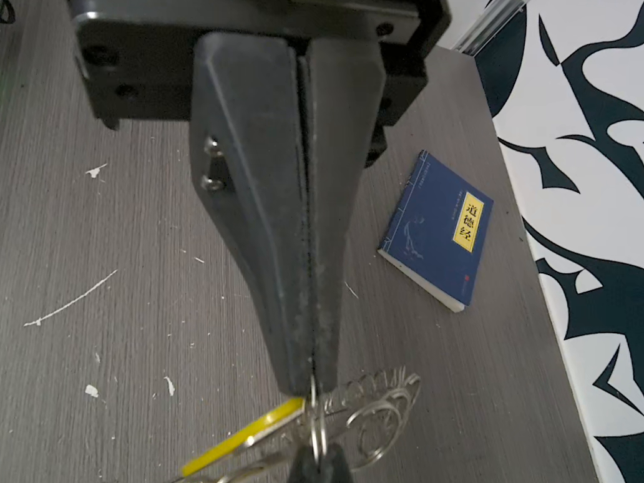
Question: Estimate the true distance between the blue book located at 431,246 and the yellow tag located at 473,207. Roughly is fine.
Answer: about 11 cm

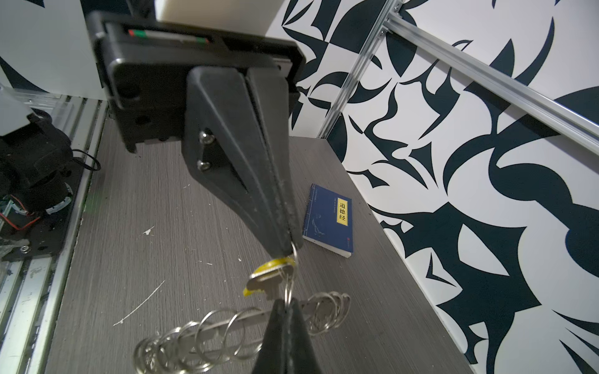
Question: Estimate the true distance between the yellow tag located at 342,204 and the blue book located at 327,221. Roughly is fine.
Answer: about 9 cm

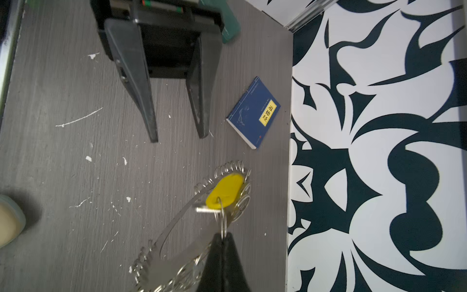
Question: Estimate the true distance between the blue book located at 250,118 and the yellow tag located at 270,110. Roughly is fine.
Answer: about 9 cm

